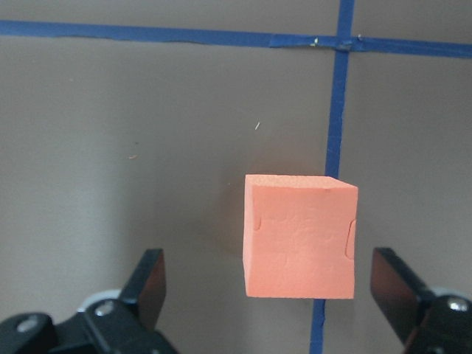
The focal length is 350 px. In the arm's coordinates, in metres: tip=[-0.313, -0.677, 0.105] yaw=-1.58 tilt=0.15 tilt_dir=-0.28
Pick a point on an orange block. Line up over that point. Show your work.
Orange block: pixel (299, 217)
Spot straight below the gripper: (262, 242)
Offset right in the image ≈ 0.021 m
Offset up in the image ≈ 0.014 m
Image right, in the arm's axes = (cos(yaw), sin(yaw)) = (cos(-1.58), sin(-1.58)) = (-0.009, -1.000)
Image up, in the arm's axes = (-sin(yaw), cos(yaw)) = (1.000, -0.009)
Move = offset right * image right + offset up * image up = 0.021 * (-0.009, -1.000) + 0.014 * (1.000, -0.009) = (0.014, -0.021) m
Target = tip + move = (-0.313, -0.677) + (0.014, -0.021) = (-0.299, -0.698) m
Length of the move = sqrt(0.014^2 + (-0.021)^2) = 0.025 m
Lined up to begin with (within 0.02 m)? 0.025 >= 0.02, so no
